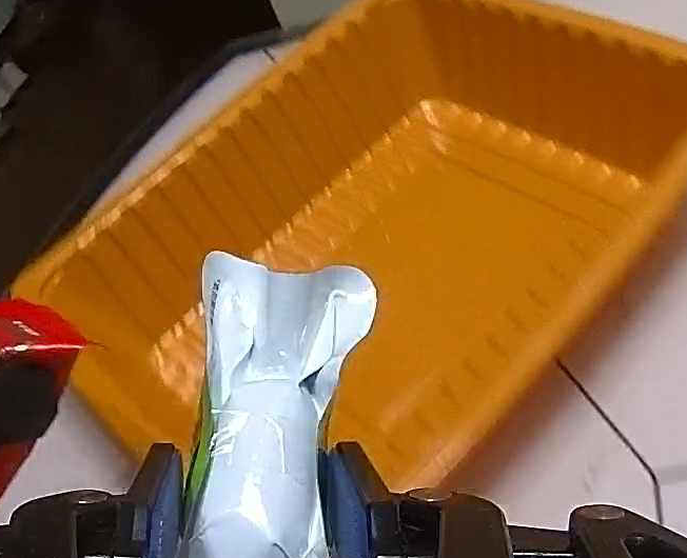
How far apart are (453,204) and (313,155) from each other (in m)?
0.077

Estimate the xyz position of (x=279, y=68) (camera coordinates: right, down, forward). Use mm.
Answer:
(-31, -105, 384)

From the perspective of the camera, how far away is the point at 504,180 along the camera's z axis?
37.9cm

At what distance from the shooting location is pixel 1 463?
7.07 inches

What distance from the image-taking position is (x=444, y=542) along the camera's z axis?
3.39 inches

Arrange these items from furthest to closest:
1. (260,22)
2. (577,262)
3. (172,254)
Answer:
(260,22)
(172,254)
(577,262)

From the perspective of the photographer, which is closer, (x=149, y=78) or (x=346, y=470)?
(x=346, y=470)

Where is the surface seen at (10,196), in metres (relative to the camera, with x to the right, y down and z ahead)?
(-0.867, -0.217, 1.925)

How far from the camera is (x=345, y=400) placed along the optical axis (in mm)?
326

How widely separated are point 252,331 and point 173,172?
22.1 cm

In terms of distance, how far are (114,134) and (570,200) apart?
69.32 inches

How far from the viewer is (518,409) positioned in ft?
0.989

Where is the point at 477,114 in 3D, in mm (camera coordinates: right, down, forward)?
(73, -88, 413)

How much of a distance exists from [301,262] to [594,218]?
14.1cm

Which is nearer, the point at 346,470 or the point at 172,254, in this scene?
the point at 346,470

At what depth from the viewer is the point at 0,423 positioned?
17.3 centimetres

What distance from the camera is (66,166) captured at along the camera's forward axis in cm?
192.8

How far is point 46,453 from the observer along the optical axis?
35.6 cm

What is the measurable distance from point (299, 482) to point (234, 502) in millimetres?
12

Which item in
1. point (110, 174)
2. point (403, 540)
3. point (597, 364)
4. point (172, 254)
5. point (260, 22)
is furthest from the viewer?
point (260, 22)

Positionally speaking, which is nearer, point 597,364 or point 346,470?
point 346,470

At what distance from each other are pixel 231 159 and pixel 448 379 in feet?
0.490

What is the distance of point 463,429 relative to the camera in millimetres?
226
